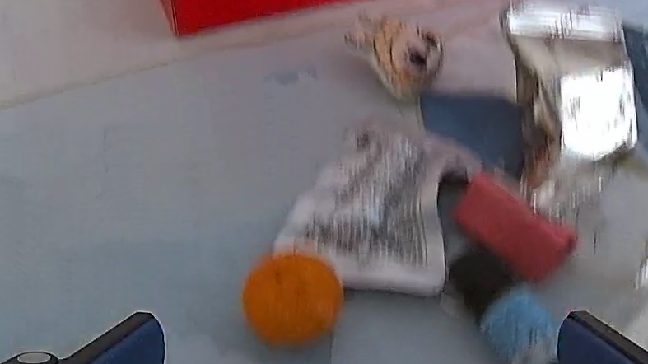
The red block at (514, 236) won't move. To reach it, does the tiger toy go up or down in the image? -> down
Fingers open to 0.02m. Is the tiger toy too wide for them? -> Yes
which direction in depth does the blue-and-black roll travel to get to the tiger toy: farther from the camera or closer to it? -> farther
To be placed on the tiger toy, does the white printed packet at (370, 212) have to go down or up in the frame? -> up
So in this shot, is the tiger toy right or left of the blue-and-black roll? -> left
